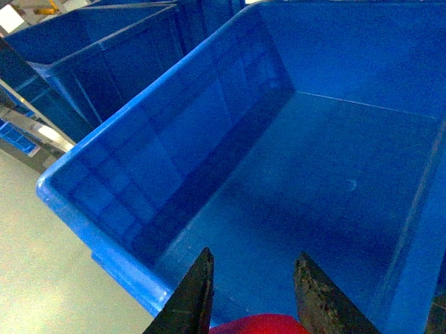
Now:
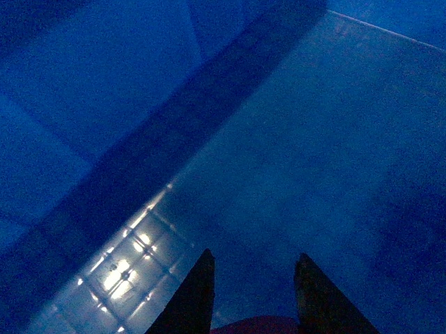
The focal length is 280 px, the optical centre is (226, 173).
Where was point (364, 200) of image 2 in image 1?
[323, 176]
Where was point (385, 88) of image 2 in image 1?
[329, 124]
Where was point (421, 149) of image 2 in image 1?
[350, 150]
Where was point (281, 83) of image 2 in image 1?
[275, 129]
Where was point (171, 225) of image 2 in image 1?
[226, 201]
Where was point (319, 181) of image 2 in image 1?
[299, 172]
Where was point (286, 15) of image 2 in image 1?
[274, 97]
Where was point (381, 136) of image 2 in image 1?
[329, 147]
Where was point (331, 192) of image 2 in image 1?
[306, 175]
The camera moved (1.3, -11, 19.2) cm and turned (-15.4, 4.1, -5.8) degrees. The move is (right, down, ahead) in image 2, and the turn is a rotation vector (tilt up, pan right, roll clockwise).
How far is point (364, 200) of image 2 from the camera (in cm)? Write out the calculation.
Match in image 1: (323, 176)
Lens distortion: small
Corrected for the turn = (323, 176) rotated by (15.4, -4.1, 5.8) degrees = (306, 109)
Shift in y = 109 - 200 = -91 px
Pixels from centre = 109 - 173 = -64 px
Depth = (focal length × move down - pixels from centre × move ahead) / shift = (280 × (-11) - (-64) × 19.2) / (-91) = (-3080 - (-1228.8)) / (-91) = -1851.2 / (-91) = 20.3 cm
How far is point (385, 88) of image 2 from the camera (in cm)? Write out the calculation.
Match in image 1: (329, 124)
Lens distortion: small
Corrected for the turn = (329, 124) rotated by (15.4, -4.1, 5.8) degrees = (323, 54)
Shift in x = 323 - 385 = -62 px
Pixels from centre = 323 - 226 = 97 px
Depth = (focal length × move right - pixels from centre × move ahead) / shift = (280 × 1.3 - 97 × 19.2) / (-62) = (364 - 1862.4) / (-62) = -1498.4 / (-62) = 24.2 cm
